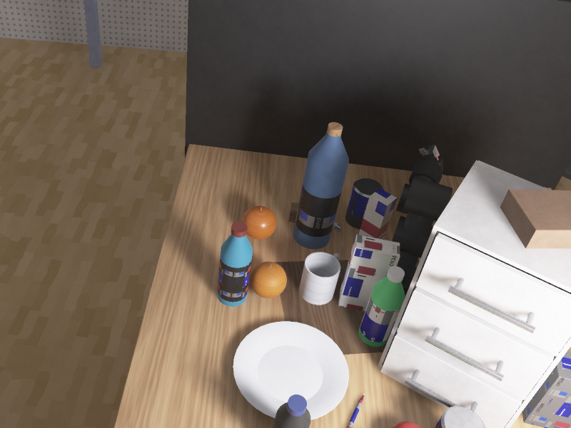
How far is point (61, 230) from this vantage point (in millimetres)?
2322

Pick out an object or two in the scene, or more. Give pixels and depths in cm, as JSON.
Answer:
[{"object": "bottle", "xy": [321, 190], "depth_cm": 125.1}, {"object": "can", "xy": [360, 200], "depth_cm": 138.1}]

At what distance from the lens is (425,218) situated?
3.765 ft

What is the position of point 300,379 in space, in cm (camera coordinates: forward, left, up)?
(109.1, -2.9, -30.9)

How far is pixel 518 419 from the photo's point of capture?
1.093 m

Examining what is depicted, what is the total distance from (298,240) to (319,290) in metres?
0.189

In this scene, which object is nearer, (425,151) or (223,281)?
(223,281)

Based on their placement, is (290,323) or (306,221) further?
(306,221)

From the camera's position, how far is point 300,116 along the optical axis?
1.551 m

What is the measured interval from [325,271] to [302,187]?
0.189 m

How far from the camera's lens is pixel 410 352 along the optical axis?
3.451 feet

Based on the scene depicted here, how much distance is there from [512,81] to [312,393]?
93.0cm

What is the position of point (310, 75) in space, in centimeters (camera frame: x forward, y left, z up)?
(147.3, -6.4, 34.7)

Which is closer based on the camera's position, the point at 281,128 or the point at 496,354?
the point at 496,354

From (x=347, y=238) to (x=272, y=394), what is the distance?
474mm

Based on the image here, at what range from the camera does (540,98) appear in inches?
58.96

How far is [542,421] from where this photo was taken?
1.075 m

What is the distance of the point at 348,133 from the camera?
1.581 metres
